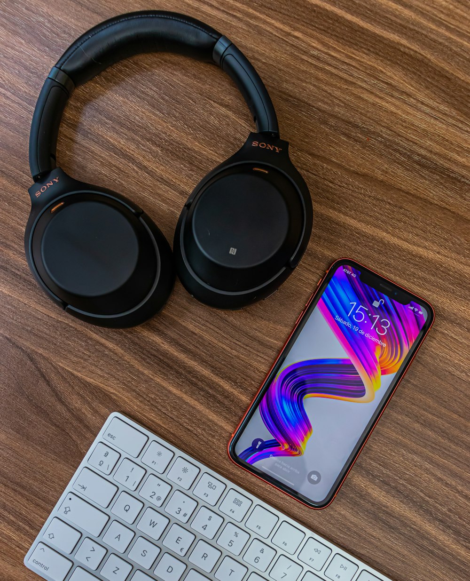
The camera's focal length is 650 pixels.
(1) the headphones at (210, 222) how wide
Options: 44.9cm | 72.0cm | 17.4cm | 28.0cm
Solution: 17.4cm
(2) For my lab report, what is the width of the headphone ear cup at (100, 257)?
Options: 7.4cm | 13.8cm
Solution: 7.4cm
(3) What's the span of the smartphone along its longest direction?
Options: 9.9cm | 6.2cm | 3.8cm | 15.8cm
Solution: 15.8cm
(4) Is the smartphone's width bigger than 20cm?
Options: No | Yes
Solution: No
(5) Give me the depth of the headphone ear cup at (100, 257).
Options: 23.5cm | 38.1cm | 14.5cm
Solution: 38.1cm
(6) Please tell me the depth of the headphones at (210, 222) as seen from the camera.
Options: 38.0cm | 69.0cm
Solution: 38.0cm
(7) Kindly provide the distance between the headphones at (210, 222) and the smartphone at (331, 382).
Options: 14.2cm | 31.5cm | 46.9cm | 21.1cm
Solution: 14.2cm
